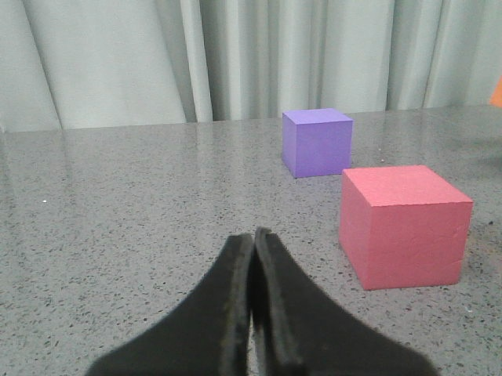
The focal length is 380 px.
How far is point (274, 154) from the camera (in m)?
0.48
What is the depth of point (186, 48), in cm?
62.8
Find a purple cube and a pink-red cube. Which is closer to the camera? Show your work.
Purple cube: pixel (316, 135), depth ≈ 39.5 cm
Pink-red cube: pixel (405, 218), depth ≈ 22.4 cm
Comparison: 22.4 < 39.5
Closer to the camera: pink-red cube
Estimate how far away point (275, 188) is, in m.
0.39
